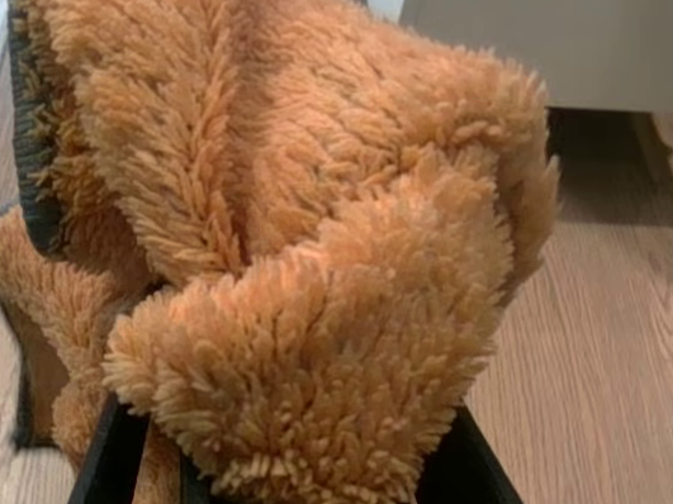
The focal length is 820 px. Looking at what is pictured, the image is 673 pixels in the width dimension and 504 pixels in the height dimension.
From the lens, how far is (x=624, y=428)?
2.930 ft

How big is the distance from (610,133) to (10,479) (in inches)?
35.33

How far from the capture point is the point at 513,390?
0.893m

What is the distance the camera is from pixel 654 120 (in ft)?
3.965

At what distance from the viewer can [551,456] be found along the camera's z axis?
853 millimetres

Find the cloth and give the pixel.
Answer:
(276, 222)

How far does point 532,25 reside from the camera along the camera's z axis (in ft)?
2.984

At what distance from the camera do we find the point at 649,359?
3.137 feet

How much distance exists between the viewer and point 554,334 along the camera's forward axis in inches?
37.44

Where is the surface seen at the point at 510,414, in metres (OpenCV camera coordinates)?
(0.175, 0.170, 0.874)

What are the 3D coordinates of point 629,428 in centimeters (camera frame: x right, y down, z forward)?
(30.0, 18.6, 89.5)

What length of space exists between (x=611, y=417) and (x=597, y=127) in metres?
0.450

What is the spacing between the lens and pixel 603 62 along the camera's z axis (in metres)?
0.962
